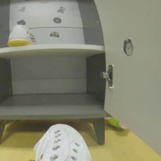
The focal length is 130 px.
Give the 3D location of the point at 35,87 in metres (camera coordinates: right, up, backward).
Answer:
(-0.189, -0.032, -0.556)

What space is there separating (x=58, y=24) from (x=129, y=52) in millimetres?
475

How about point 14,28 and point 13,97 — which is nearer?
point 14,28

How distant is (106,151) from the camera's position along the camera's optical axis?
0.325 meters

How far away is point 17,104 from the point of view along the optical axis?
14.29 inches

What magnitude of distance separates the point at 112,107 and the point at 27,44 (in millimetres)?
279

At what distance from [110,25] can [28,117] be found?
324mm

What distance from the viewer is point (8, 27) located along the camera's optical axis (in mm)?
528

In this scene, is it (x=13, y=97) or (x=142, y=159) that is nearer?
(x=142, y=159)

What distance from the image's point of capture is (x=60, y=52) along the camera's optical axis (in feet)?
1.344

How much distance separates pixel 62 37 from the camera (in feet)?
1.989

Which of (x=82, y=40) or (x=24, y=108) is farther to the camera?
(x=82, y=40)

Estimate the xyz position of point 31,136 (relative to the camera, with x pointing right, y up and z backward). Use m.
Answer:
(-0.153, -0.207, -0.383)

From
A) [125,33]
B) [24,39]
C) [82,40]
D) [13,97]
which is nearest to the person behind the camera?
[125,33]

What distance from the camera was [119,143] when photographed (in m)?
0.369

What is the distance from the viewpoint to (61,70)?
573 millimetres

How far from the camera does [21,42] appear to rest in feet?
1.066

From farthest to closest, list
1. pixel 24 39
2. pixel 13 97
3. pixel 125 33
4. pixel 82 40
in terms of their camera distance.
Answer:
pixel 82 40 > pixel 13 97 > pixel 24 39 > pixel 125 33

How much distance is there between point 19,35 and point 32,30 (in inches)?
11.39

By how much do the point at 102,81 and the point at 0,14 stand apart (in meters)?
0.494

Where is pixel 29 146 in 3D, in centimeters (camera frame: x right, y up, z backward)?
(-13.4, -21.1, -31.2)

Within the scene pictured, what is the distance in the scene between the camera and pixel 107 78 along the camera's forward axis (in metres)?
0.324

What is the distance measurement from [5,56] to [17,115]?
242 mm
